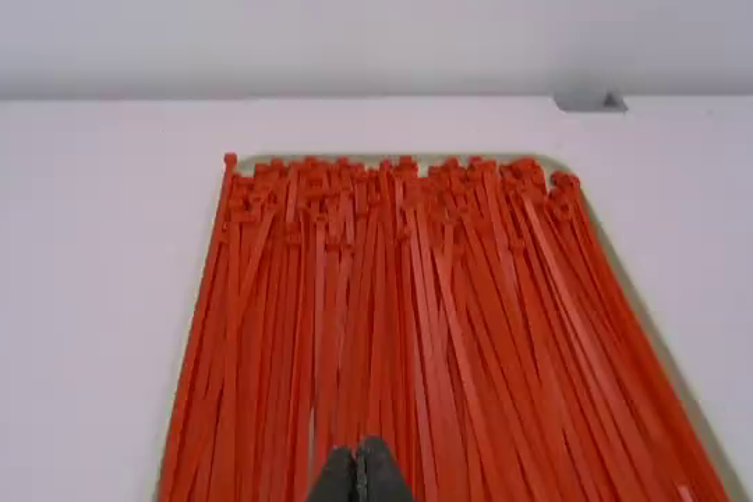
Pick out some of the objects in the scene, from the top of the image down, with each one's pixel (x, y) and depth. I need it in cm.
- red zip tie: [359, 366], 28.9 cm
- red zip tie: [326, 385], 28.1 cm

